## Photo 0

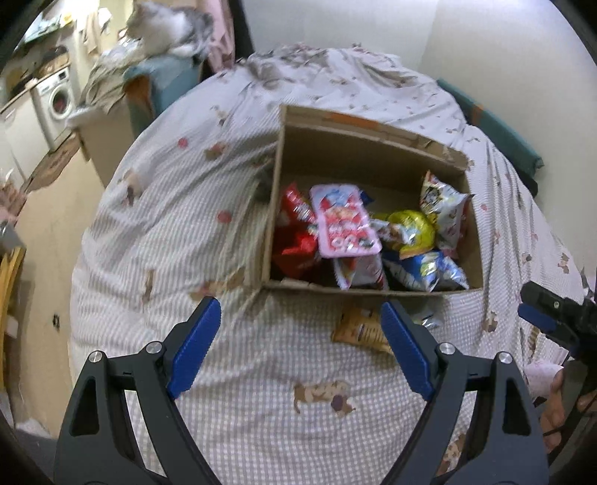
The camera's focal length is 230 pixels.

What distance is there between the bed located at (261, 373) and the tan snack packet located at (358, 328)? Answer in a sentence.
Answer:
Measured in 3D, the distance from the bed located at (261, 373) to the tan snack packet located at (358, 328) is 12 cm.
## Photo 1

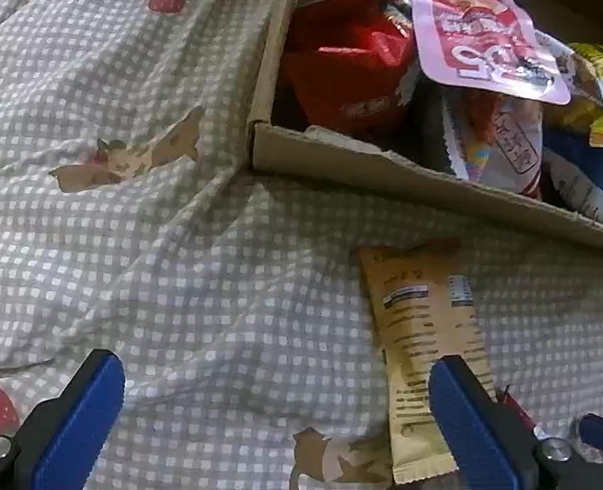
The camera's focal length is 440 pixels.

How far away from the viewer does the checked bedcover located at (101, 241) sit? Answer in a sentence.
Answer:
The camera sees the checked bedcover located at (101, 241) at a depth of 17 cm.
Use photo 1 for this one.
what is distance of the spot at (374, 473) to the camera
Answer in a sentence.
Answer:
The spot at (374, 473) appears at a camera distance of 17 cm.
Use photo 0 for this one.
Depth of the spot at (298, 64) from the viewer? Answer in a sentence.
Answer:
Looking through the camera, the spot at (298, 64) is about 86 cm away.
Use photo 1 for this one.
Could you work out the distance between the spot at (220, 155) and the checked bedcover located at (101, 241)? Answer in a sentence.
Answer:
The distance from the spot at (220, 155) to the checked bedcover located at (101, 241) is 6 cm.
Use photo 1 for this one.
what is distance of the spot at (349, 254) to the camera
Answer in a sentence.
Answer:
By my estimate, the spot at (349, 254) is 20 cm from the camera.
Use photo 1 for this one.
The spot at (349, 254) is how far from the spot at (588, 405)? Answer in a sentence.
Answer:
The real-world distance between the spot at (588, 405) and the spot at (349, 254) is approximately 17 cm.
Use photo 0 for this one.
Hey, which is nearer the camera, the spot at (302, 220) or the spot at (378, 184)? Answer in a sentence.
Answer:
Measured from the camera, the closer of the spot at (302, 220) and the spot at (378, 184) is the spot at (302, 220).
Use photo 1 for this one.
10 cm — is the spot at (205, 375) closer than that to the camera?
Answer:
Nope
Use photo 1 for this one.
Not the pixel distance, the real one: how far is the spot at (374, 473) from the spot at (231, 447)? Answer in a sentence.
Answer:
The spot at (231, 447) lies at a distance from the spot at (374, 473) of about 6 cm.
